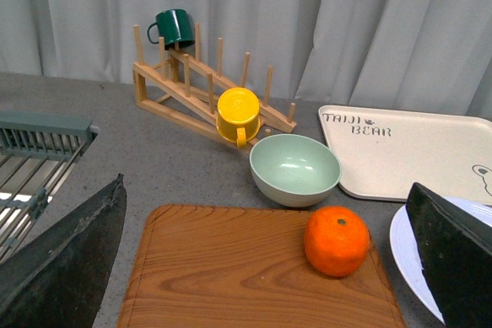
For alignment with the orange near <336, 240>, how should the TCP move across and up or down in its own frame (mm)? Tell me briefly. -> You'd move 103 mm to the right and 220 mm down.
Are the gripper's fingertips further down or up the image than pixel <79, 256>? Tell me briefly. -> In the image, the gripper's fingertips appear further up.
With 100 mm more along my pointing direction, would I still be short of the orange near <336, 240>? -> yes
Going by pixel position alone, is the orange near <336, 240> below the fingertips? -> Yes.
